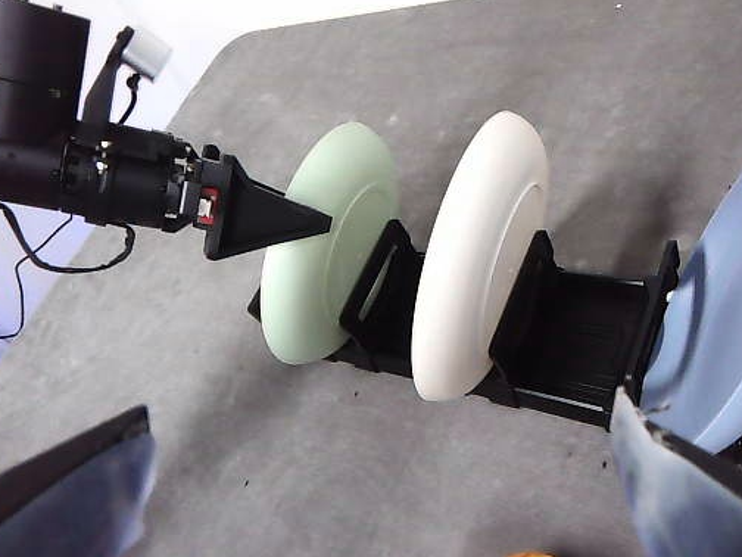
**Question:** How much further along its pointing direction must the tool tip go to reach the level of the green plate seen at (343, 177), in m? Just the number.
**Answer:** 0.348

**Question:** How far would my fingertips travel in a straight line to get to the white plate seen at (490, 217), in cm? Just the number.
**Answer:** 25.0

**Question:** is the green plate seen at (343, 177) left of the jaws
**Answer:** yes

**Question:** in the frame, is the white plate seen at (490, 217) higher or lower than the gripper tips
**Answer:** higher

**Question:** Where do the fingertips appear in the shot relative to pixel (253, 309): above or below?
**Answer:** below

